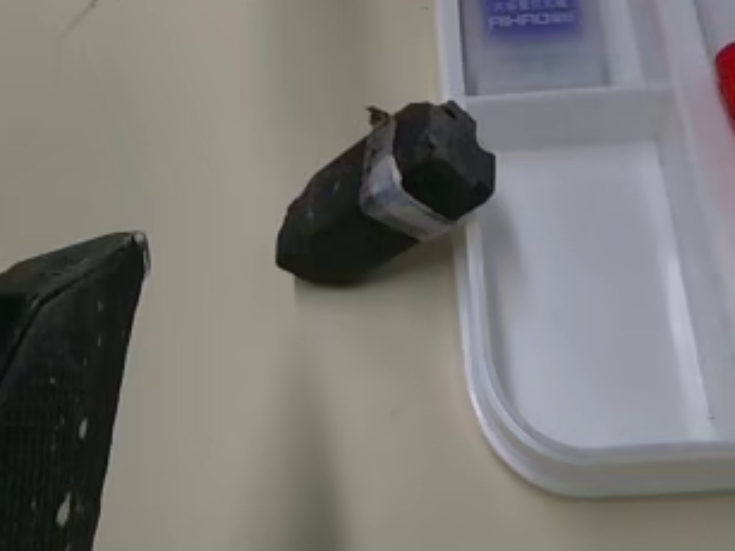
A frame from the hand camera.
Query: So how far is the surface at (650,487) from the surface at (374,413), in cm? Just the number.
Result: 4.9
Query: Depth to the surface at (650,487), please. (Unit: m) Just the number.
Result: 0.160
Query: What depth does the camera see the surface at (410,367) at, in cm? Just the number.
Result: 17.9
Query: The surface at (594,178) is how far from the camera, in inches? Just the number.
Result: 7.1
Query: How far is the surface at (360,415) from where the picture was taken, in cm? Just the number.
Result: 17.7
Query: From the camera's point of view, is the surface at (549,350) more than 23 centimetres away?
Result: no
